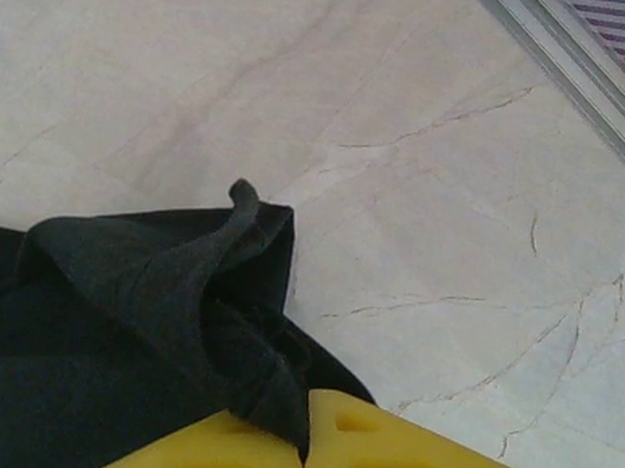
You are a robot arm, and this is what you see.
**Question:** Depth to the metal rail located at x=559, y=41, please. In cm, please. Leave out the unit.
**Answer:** 33.6

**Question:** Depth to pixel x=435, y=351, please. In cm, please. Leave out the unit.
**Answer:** 30.3

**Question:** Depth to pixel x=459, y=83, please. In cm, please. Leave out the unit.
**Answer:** 33.1

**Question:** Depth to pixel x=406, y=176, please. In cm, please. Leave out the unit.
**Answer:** 32.1

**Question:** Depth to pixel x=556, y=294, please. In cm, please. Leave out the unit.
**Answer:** 30.7

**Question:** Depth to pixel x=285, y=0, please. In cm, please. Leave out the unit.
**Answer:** 34.4

